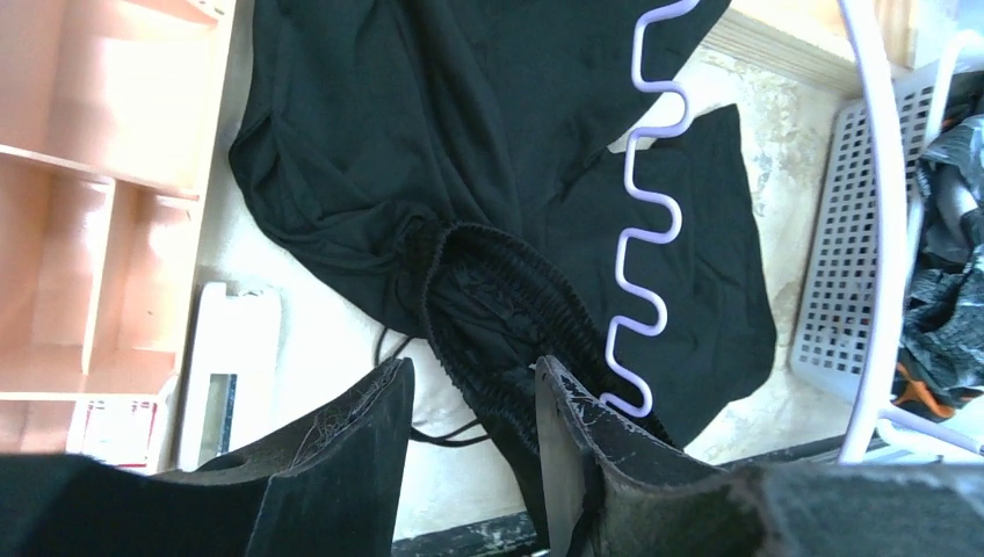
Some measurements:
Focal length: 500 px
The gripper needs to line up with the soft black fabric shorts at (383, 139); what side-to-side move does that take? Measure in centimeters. 6.1 left
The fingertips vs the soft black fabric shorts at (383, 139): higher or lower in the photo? lower
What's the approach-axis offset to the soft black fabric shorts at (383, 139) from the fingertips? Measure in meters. 0.180
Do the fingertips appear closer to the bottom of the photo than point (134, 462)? no
